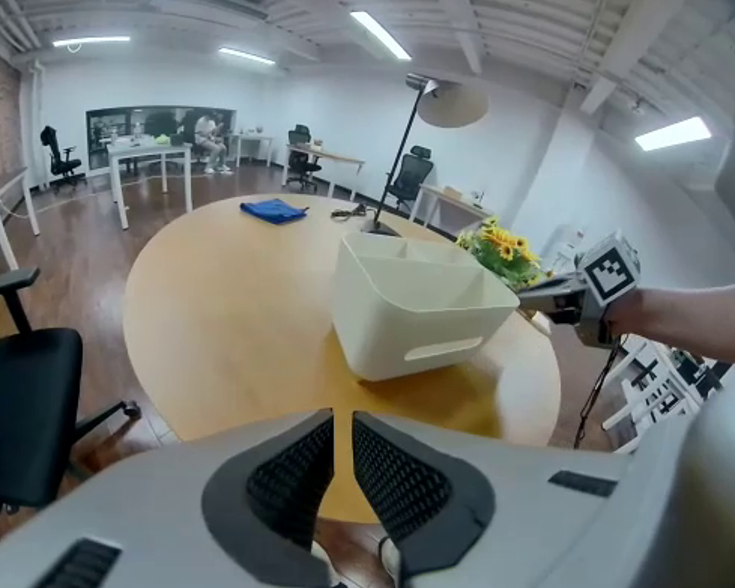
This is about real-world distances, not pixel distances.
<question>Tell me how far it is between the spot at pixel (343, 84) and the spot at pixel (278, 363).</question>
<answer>approximately 5.02 m</answer>
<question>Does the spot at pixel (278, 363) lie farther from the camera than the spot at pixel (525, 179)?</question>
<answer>no</answer>
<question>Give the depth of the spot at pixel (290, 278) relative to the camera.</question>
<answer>approximately 0.37 m</answer>
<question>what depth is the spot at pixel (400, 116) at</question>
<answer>approximately 3.14 m</answer>
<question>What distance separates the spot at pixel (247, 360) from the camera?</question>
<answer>approximately 0.23 m</answer>
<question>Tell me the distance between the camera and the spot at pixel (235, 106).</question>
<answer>approximately 3.61 m</answer>
